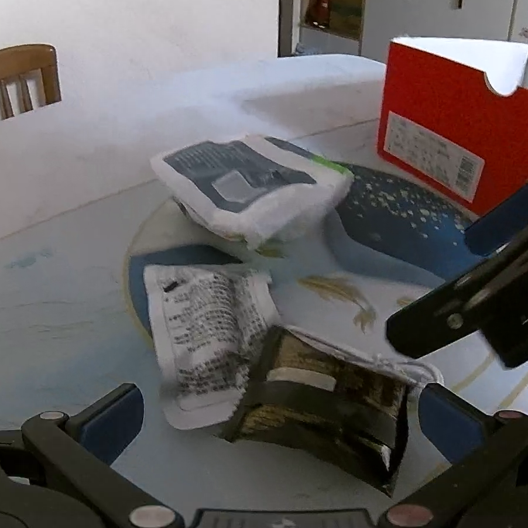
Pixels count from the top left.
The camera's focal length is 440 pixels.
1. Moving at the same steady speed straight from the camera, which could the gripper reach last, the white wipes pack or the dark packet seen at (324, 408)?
the white wipes pack
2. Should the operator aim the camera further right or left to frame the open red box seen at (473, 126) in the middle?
right
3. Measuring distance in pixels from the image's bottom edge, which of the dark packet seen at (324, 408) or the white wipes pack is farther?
the white wipes pack
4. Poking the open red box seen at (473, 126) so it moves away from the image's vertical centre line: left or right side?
left
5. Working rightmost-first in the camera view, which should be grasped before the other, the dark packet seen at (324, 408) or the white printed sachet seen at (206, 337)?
the dark packet
